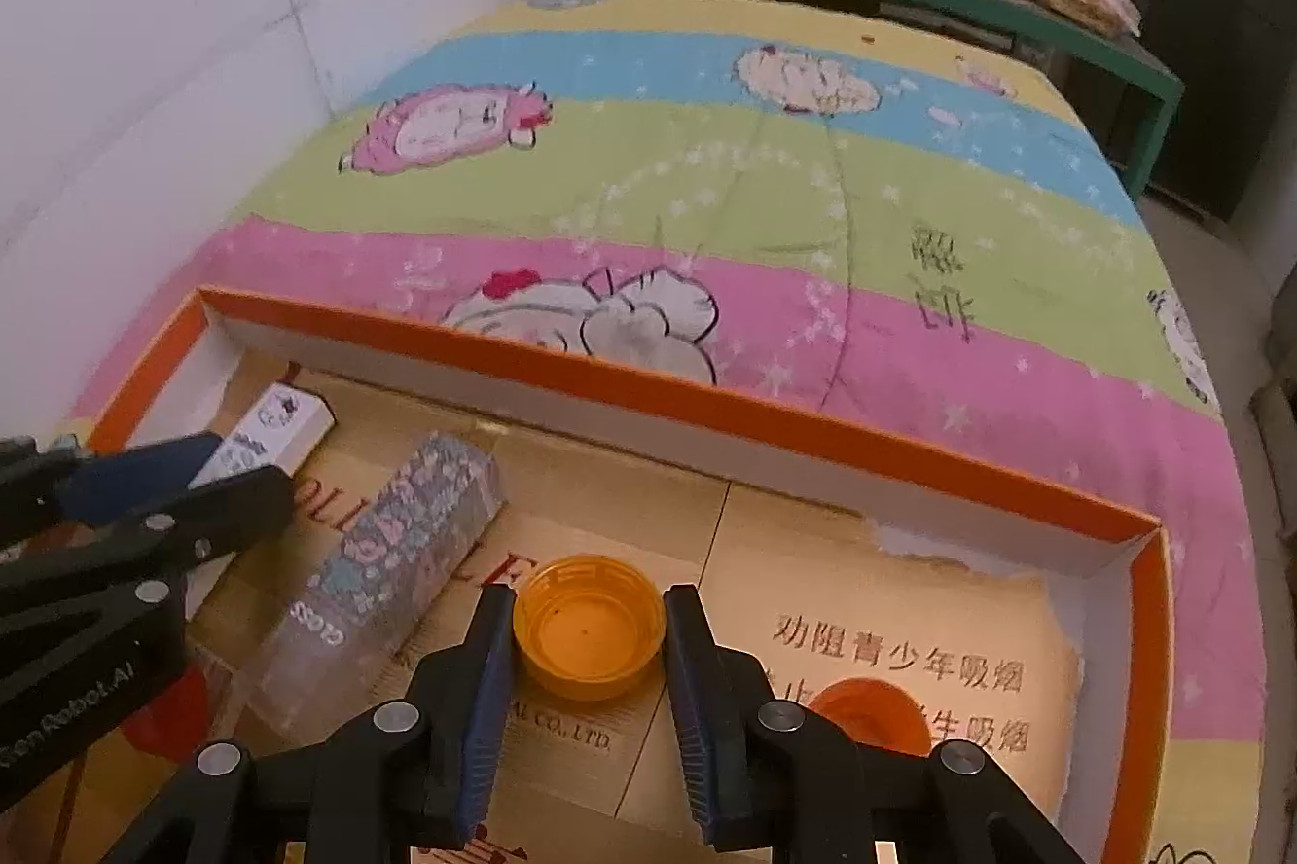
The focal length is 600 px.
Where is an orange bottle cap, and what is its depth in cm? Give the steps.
Pixel: (586, 616)
Edges: (589, 555), (589, 701)
Span in the image = 701 − 555 = 146 px
Real span ≈ 2.9 cm
Depth = focal length × real span / span in the image = 600 × 2.9 / 146 = 11.9 cm
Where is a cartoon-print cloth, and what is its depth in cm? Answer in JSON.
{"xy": [846, 217], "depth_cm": 20.9}
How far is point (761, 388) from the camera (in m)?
0.166
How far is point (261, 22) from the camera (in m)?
0.248
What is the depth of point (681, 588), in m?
0.119
